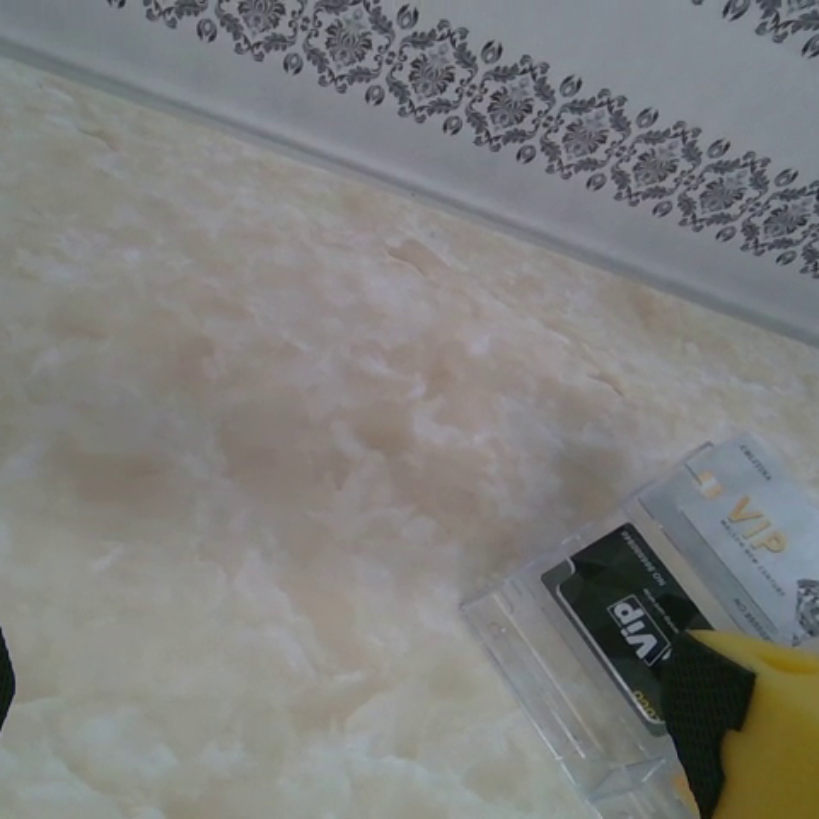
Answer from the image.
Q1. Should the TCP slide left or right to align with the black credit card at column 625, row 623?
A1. Right, that's it.

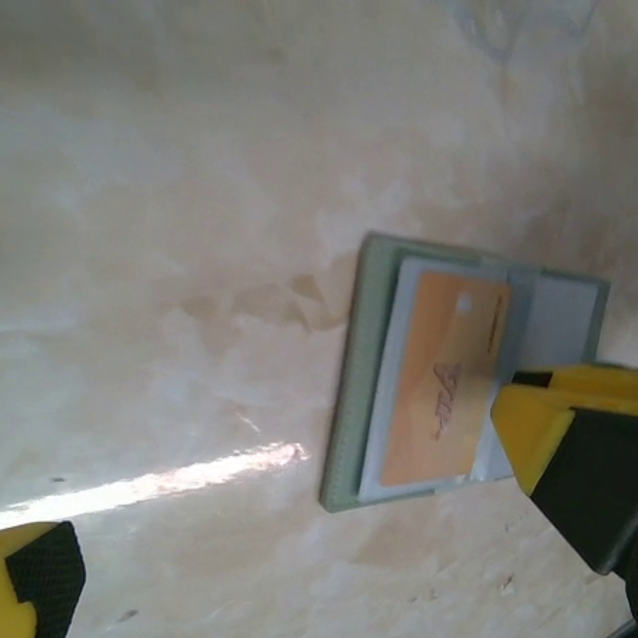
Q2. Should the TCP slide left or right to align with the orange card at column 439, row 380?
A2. Right, that's it.

